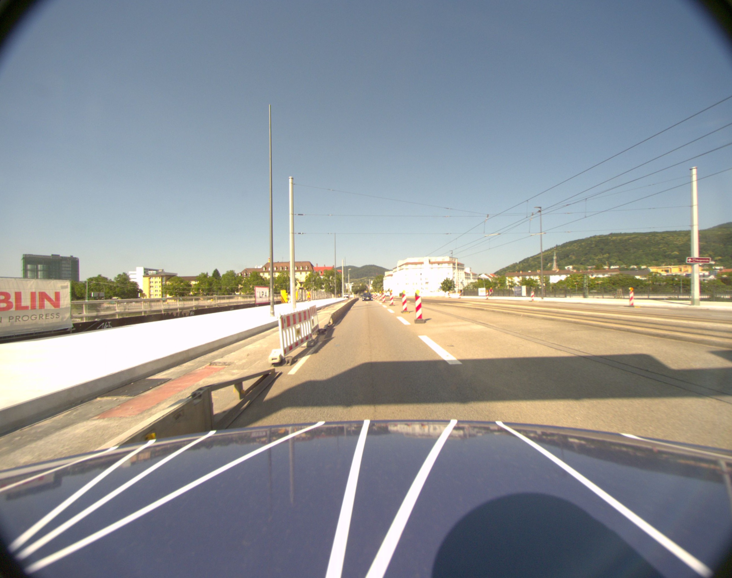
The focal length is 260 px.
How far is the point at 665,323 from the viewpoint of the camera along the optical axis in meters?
9.02

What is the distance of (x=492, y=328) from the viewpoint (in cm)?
997

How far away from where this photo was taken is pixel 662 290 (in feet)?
78.3

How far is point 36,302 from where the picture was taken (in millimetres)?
8220

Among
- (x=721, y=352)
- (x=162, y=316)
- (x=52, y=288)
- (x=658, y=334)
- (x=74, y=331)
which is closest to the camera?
(x=721, y=352)

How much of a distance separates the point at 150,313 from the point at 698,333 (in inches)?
812

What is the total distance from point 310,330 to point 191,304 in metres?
11.5

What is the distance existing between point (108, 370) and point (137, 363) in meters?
0.49

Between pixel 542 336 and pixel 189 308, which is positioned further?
pixel 189 308

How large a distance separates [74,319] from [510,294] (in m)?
55.6

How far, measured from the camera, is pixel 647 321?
9.62 meters

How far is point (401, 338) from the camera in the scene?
857cm

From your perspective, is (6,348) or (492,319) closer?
(6,348)

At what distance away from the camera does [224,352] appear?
7.76m

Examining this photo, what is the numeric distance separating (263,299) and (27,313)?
58.9 ft

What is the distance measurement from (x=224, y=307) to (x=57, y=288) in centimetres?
1051

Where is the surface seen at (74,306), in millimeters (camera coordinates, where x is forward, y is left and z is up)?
(9364, 10690, -518)

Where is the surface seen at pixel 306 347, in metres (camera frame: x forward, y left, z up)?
(7.10, 1.69, -1.53)

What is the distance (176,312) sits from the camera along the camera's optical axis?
14.3m

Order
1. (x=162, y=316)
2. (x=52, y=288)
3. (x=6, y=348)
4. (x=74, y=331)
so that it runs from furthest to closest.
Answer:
1. (x=162, y=316)
2. (x=74, y=331)
3. (x=52, y=288)
4. (x=6, y=348)

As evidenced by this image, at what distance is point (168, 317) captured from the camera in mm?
13679

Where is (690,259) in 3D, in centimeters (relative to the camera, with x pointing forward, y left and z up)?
(1814, -2276, 229)
